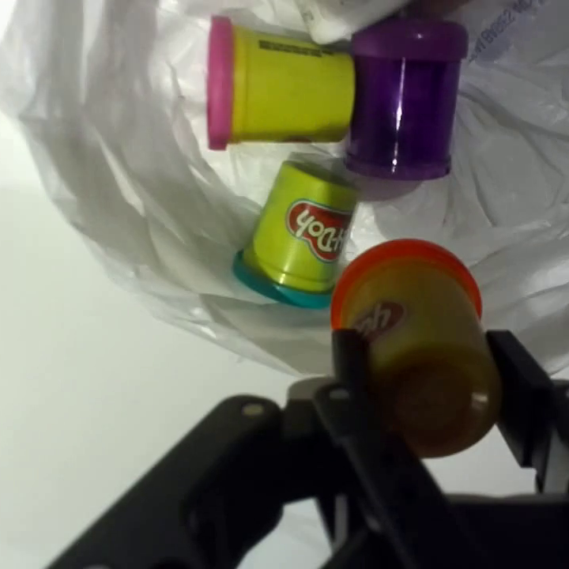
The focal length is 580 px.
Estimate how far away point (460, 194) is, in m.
0.275
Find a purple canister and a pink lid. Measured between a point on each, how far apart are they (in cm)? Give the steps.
Purple canister: at (409, 52), depth ≈ 20.7 cm
Pink lid: at (220, 36), depth ≈ 20.0 cm
Gap across the image ≈ 6.6 cm
Depth gap = 20.7 − 20.0 = 0.7 cm
Straight-line distance = √(gap across the image² + depth gap²) = √(6.6² + 0.7²) = 6.6 cm
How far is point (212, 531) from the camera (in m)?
0.096
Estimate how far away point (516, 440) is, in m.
0.142
